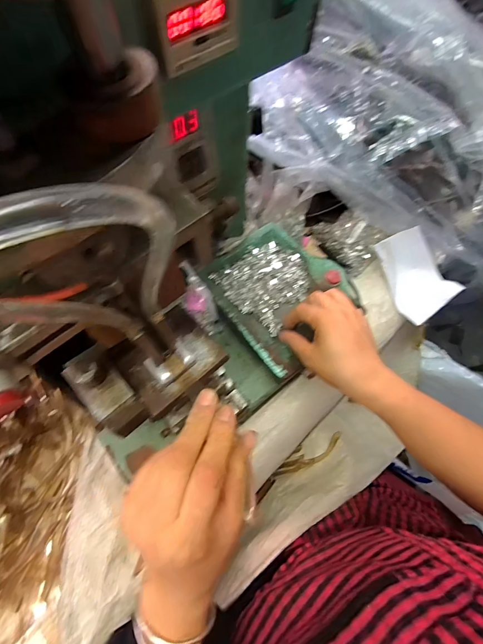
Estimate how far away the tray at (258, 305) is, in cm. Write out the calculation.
Edges: (211, 264), (300, 371)
Physical size ≈ 19.5 cm
Apparent size = √((300 − 211)² + (371 − 264)²) = 139 px
Focal length ≈ 310 px
Depth = focal length × physical size / apparent size = 310 × 19.5 / 139 = 43.5 cm
